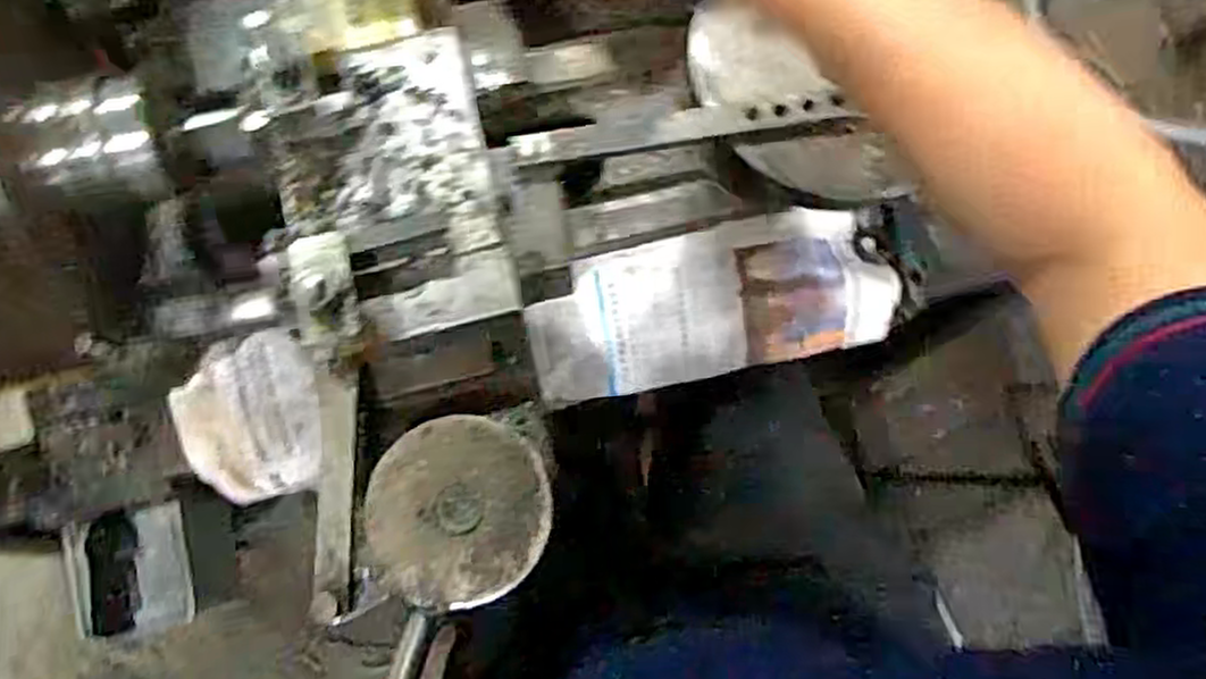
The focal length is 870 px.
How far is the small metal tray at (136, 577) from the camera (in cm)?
66.6
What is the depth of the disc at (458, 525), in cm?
46.7
